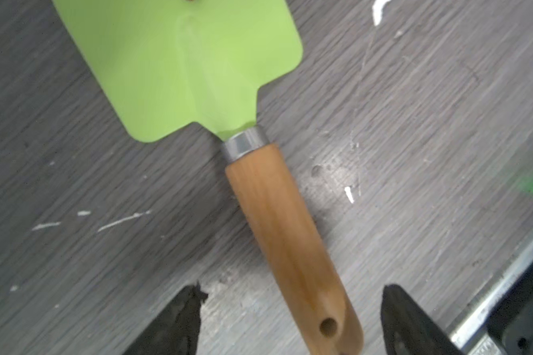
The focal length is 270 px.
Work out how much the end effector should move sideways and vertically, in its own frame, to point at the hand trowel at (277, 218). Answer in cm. Go 0.3 cm to the left and 2.7 cm up.
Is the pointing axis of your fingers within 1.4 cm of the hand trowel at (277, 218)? Nope
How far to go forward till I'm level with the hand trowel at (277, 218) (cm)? Still 1.0 cm.
